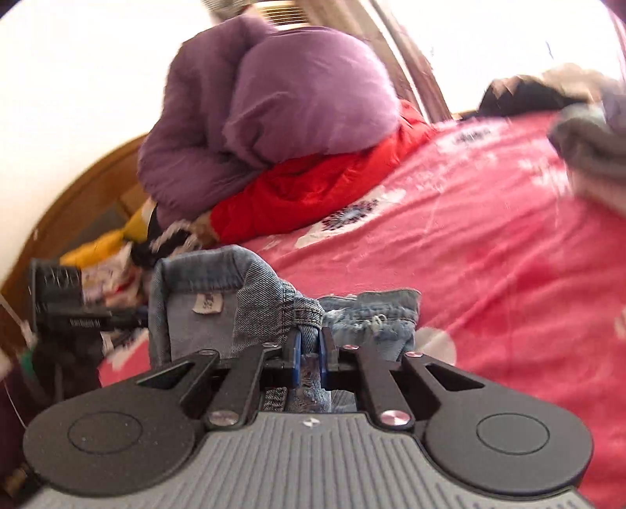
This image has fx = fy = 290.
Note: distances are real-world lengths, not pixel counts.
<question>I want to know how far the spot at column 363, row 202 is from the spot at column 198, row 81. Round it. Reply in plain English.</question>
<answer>I'd say 57 cm.</answer>
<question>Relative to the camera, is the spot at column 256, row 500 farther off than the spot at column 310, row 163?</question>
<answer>No</answer>
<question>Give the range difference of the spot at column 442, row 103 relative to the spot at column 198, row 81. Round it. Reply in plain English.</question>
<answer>The spot at column 442, row 103 is 95 cm farther back.</answer>
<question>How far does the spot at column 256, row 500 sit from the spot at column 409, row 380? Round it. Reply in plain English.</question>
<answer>I'd say 6 cm.</answer>
